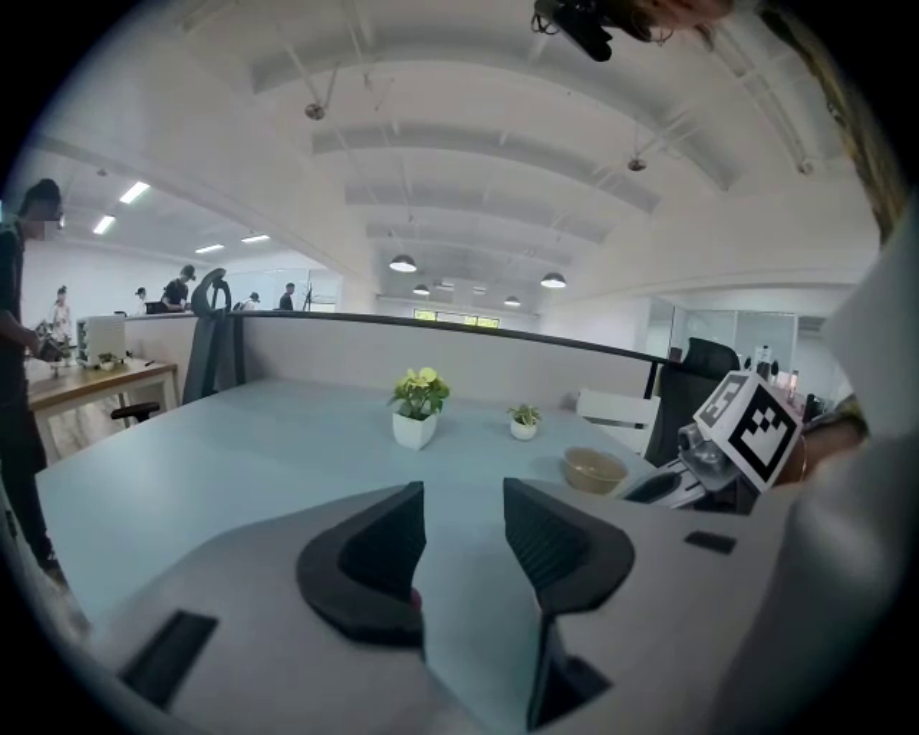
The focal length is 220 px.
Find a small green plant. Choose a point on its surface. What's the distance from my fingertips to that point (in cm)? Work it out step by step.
Where the fingertips would meet: at (477, 469), depth ≈ 11.0 cm
Small green plant: at (422, 391), depth ≈ 36.9 cm
Ahead = object depth - fingertip depth = 36.9 - 11.0 = 25.9 cm
Right of the fingertips ≈ -7.8 cm
Down from the fingertips ≈ -1.6 cm
Distance = sqrt(ahead^2 + right^2 + down^2) = sqrt(25.9^2 + (-7.8)^2 + (-1.6)^2) = 27.1 cm
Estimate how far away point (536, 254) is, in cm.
459.3
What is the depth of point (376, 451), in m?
0.372
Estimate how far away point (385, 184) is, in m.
3.015
